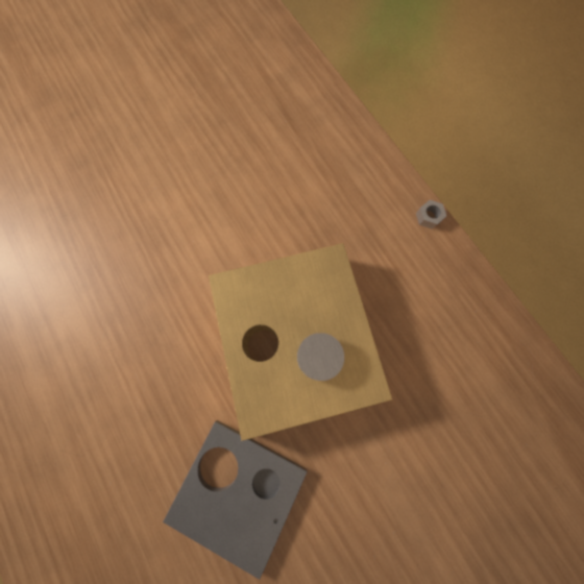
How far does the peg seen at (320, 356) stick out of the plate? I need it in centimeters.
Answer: 2cm.
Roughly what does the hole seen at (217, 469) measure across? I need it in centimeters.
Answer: 5cm.
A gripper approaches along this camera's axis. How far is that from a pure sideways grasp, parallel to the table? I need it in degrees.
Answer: 76°.
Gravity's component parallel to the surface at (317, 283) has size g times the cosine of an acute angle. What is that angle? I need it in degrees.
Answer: 90°.
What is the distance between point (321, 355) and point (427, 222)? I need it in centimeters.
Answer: 25cm.
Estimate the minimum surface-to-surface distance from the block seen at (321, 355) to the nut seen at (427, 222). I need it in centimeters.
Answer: 13cm.
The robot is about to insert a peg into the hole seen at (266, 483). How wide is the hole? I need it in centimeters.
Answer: 3cm.
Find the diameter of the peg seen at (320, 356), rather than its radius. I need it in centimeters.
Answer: 5cm.
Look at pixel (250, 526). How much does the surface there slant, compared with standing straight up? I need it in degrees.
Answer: 90°.
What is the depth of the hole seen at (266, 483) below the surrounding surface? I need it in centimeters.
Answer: 1cm.
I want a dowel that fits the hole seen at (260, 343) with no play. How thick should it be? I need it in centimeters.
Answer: 4cm.
